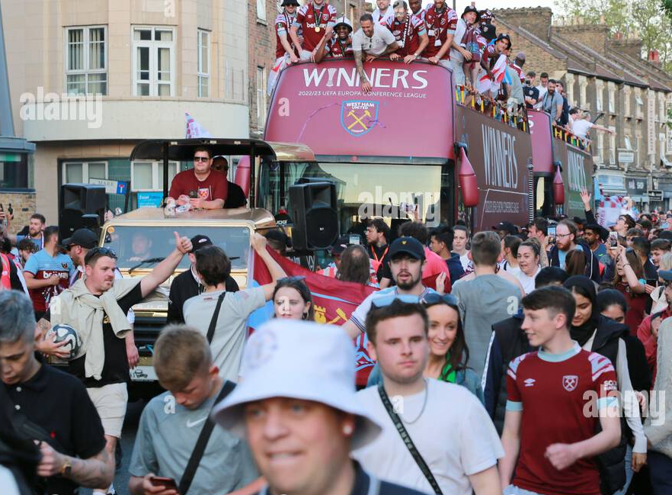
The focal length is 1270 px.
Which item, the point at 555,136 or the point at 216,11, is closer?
the point at 555,136

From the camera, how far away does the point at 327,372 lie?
2609 millimetres

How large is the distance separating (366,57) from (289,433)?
13405mm

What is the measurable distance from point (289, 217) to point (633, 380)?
6875 millimetres

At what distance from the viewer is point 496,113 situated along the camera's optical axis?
61.6 feet

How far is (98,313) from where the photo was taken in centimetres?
796

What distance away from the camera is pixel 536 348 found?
6478 millimetres

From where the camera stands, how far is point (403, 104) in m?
15.5

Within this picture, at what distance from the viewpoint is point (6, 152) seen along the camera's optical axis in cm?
3409

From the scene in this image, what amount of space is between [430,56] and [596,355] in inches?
424

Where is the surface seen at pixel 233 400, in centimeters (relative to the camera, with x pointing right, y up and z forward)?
(-21, -31, 261)

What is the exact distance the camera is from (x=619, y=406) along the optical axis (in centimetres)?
589

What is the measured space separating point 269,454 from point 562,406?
3.17 metres

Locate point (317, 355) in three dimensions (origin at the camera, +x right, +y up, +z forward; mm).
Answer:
(-38, -220, 2615)

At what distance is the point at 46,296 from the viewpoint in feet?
38.9

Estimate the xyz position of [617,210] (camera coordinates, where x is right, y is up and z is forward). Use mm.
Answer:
(6356, 843, 28450)

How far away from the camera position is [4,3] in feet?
121

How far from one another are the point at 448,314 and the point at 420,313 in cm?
180

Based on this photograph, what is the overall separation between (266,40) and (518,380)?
36284 millimetres

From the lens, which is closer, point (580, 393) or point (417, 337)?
point (417, 337)

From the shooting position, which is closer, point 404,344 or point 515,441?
point 404,344

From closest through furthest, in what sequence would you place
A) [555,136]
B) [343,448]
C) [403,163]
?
[343,448] → [403,163] → [555,136]

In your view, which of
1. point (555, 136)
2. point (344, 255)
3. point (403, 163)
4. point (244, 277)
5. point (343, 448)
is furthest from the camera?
point (555, 136)
